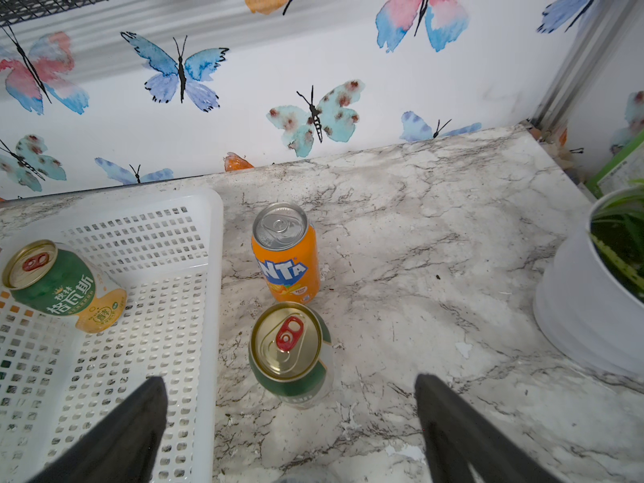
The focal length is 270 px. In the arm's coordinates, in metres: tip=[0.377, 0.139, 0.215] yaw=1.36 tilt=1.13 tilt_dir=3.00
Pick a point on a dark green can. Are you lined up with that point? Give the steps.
Dark green can: at (287, 356)
Where the gripper would land, going straight down: (319, 439)
Gap right in the picture ≈ -0.013 m
Gap up in the picture ≈ 0.040 m
Picture right, in the arm's axes = (cos(yaw), sin(yaw)) = (cos(1.36), sin(1.36)) = (0.209, 0.978)
Picture up, in the arm's axes = (-sin(yaw), cos(yaw)) = (-0.978, 0.209)
Move = gap right * picture right + gap up * picture up = -0.013 * (0.209, 0.978) + 0.040 * (-0.978, 0.209) = (-0.042, -0.004) m
New position = tip + move = (0.377, 0.139) + (-0.042, -0.004) = (0.335, 0.135) m
Distance to move = sqrt((-0.042)^2 + (-0.004)^2) = 0.042 m
Lined up (within 0.02 m)? 0.042 >= 0.02, so no
